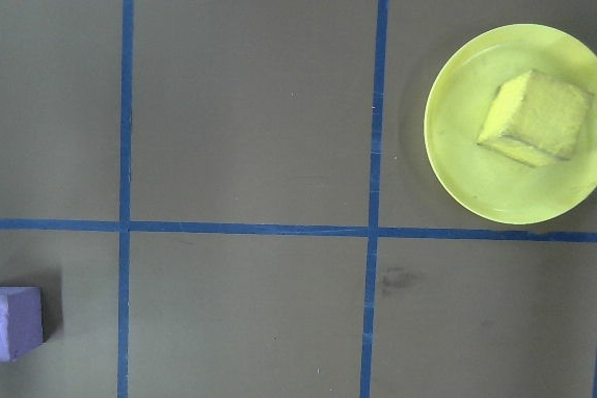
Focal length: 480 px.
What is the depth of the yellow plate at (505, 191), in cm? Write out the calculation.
Physical size ≈ 18.4 cm
Edge pixels: (518, 24), (518, 223)
Size in pixels = 223 - 24 = 199 px
Distance from the camera = focal length * physical size / size in pixels = 480 * 18.4 / 199 = 44.4 cm
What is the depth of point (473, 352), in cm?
48.3
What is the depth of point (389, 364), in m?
0.483
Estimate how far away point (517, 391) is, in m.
0.486
